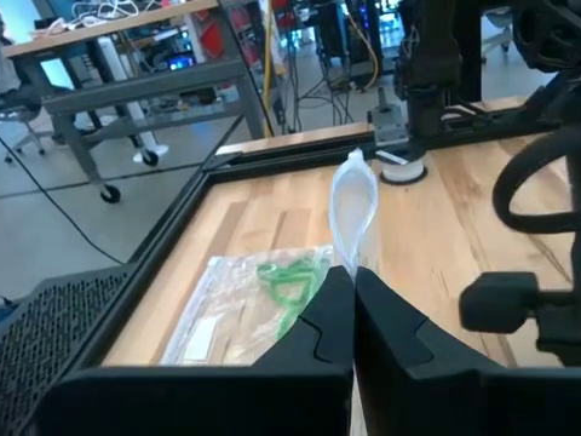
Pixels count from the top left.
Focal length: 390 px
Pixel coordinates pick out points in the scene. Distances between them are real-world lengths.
Please determine how far apart point column 36, row 273 and point column 12, row 271 are. Reply in plain English.
Somewhere around 18.4 centimetres.
Which of point column 24, row 218 and point column 10, row 405 is at the front, depth-wise? Reply in plain English.
Going with point column 10, row 405.
Depth of point column 259, row 207 from the viewer? Reply in plain English.
Close to 57.1 centimetres.
Distance of point column 36, row 273 from the lens? Reply in plain English.
Point column 36, row 273 sits about 213.8 centimetres away.
